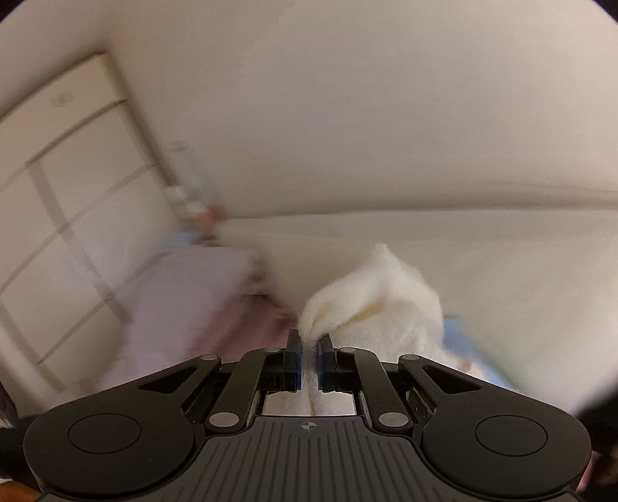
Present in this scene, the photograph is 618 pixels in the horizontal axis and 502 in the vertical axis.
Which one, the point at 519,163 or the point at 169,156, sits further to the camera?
the point at 169,156

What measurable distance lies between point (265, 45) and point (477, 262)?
2.295ft

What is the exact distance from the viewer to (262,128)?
2.661ft

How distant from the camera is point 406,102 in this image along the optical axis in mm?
473

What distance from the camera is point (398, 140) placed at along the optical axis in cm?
54.2

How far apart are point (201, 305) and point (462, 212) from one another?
66.4 centimetres

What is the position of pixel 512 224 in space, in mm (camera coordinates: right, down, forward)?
(304, -64, 355)

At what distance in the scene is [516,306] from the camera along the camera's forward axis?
0.319m

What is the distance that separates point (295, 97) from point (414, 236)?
473mm

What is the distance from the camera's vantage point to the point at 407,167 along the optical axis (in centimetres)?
56.6

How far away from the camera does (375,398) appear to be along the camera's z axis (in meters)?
0.067

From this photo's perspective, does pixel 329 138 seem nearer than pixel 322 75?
No

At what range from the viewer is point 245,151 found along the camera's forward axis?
37.25 inches

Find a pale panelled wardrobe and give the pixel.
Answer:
[58, 173]

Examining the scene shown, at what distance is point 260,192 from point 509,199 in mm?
849

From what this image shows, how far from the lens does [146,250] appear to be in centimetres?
191.4

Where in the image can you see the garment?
(386, 297)

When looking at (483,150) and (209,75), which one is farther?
(209,75)

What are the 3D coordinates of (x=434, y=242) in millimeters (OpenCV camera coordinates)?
(208, -41, 452)
